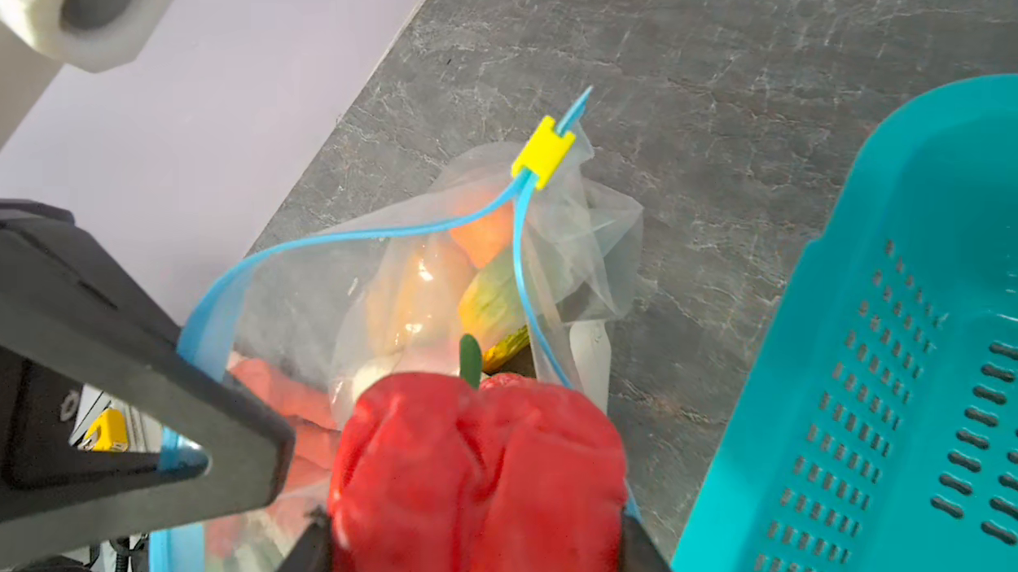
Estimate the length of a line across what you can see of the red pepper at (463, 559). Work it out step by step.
Real size ≈ 4.3 cm
Edge pixels: (334, 559), (617, 559)
Size in the image = 617 - 334 = 283 px
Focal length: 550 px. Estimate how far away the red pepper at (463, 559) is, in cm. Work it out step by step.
Distance from the camera = focal length * real size / size in the image = 550 * 4.3 / 283 = 8.4 cm
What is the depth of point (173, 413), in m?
0.11
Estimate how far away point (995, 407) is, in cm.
21.7
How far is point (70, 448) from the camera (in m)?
0.14
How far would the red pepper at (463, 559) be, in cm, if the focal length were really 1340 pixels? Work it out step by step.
Distance from the camera = focal length * real size / size in the image = 1340 * 4.3 / 283 = 20.4 cm
